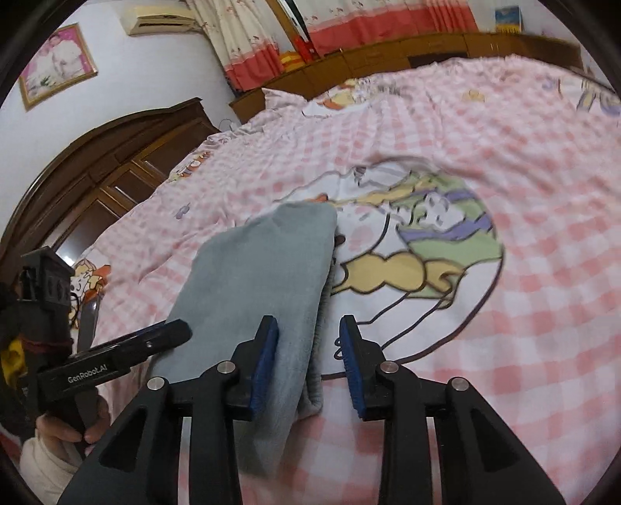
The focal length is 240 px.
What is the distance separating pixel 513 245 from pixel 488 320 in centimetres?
8.1

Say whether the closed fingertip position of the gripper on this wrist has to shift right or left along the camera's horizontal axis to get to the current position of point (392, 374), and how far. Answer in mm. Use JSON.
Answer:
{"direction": "right", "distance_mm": 27}

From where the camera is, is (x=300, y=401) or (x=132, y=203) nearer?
(x=300, y=401)

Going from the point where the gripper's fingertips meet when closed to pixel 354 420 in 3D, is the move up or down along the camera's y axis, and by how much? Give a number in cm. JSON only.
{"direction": "down", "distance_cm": 5.0}

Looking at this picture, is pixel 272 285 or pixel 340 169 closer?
pixel 272 285

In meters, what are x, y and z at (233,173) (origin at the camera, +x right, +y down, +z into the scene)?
(-0.177, -0.199, 0.499)

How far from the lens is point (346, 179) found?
0.31 meters

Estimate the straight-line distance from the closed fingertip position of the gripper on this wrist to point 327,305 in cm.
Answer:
4.3

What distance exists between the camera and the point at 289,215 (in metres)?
0.19

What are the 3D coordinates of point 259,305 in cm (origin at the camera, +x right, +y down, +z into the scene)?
(-3.2, 2.8, 14.8)

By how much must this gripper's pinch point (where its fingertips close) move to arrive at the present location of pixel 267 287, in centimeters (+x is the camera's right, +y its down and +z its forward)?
(-2.9, -1.9, 2.4)

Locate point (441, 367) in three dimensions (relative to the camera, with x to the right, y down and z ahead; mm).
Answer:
(73, 60, 110)

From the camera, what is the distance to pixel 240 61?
5.389 ft

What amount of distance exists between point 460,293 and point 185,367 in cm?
19.9

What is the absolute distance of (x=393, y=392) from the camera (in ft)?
0.21

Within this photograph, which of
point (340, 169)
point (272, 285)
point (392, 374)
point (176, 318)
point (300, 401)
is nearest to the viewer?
point (392, 374)

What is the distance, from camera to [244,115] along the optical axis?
197.2 cm

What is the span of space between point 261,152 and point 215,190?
152 millimetres

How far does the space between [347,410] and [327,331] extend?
56 millimetres

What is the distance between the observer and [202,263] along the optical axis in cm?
20.5

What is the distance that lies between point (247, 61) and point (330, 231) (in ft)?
8.10

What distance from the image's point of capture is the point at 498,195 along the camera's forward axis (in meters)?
0.17

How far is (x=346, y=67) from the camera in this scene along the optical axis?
4.974 feet

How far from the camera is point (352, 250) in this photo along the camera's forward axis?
0.19 meters

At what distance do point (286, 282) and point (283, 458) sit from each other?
110 mm

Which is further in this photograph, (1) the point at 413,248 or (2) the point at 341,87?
(2) the point at 341,87

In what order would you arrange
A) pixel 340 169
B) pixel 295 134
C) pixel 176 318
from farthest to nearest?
pixel 295 134, pixel 340 169, pixel 176 318
